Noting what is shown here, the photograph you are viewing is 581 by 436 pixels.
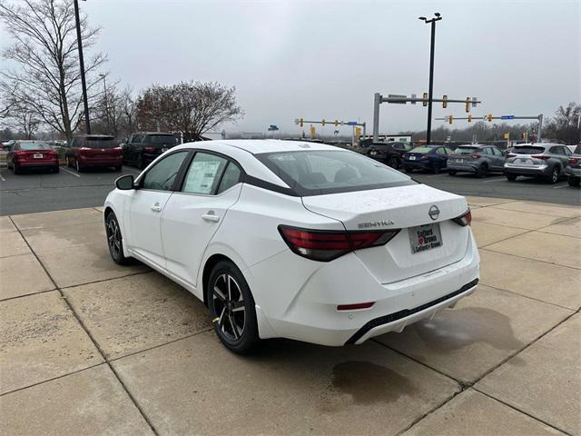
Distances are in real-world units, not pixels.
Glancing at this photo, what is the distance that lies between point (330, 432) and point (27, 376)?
6.89 ft

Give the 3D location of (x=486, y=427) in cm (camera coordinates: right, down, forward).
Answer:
(111, 119, 244)

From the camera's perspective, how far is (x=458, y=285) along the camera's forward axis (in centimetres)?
305

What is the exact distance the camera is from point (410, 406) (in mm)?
2623

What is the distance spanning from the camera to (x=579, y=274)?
198 inches

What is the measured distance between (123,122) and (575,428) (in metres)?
45.5

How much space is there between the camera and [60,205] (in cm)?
1080

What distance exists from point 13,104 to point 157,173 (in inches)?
1006

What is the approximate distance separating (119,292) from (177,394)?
2064mm

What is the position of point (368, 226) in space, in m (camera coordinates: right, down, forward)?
(0.46, 0.05, 2.53)

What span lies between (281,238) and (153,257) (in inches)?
81.5

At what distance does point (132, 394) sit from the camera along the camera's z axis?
2.74 meters

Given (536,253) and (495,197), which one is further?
(495,197)

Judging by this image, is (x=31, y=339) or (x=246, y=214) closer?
(x=246, y=214)

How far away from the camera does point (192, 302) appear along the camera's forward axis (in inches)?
166

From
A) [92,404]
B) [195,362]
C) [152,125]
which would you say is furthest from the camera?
[152,125]

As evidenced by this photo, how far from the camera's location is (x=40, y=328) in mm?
3656

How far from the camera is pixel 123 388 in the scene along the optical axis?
281 centimetres

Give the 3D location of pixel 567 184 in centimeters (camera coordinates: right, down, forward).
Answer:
(1101, -132, 1708)

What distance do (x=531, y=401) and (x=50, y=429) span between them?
9.40ft

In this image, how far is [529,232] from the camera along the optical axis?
24.0 ft

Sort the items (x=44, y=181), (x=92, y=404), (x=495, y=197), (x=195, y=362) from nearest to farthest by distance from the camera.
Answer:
(x=92, y=404)
(x=195, y=362)
(x=495, y=197)
(x=44, y=181)

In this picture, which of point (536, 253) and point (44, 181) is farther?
point (44, 181)
